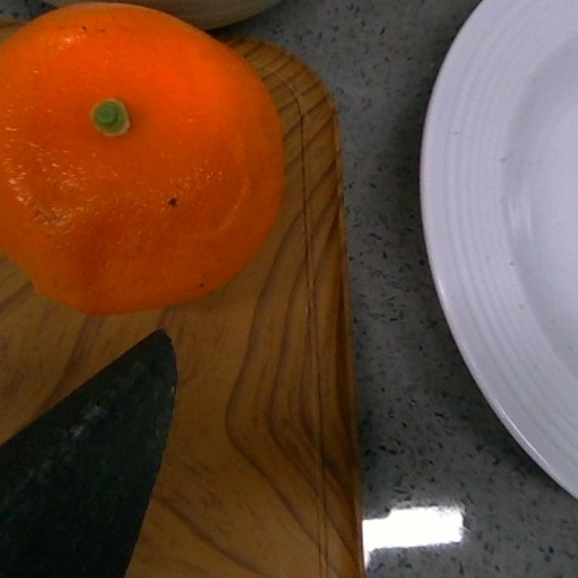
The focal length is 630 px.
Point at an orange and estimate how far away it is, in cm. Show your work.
Pixel: (140, 217)
Endpoints: (120, 5), (120, 311)
Size in the image = 311 - 5 = 306 px
Physical size ≈ 7.0 cm
Depth = focal length * physical size / size in the image = 630 * 7.0 / 306 = 14.4 cm
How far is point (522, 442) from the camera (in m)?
0.177
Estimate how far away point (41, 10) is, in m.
0.206
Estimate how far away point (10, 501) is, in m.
0.065
